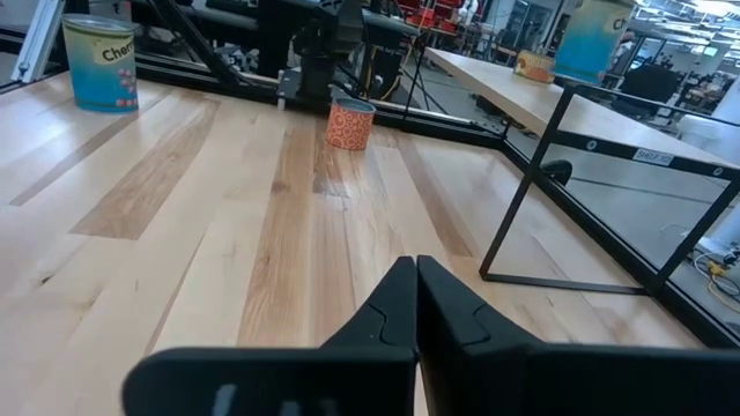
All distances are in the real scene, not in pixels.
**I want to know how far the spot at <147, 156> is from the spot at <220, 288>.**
About 21.7 cm.

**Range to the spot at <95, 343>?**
About 20.7 cm.

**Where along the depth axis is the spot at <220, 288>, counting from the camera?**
About 26.3 cm.

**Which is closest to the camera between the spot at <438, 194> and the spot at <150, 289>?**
The spot at <150, 289>.

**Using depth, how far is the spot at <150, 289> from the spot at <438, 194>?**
About 33.7 cm.

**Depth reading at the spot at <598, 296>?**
About 36.8 cm.

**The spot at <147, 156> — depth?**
About 39.4 cm.

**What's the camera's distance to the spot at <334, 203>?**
About 40.0 cm.

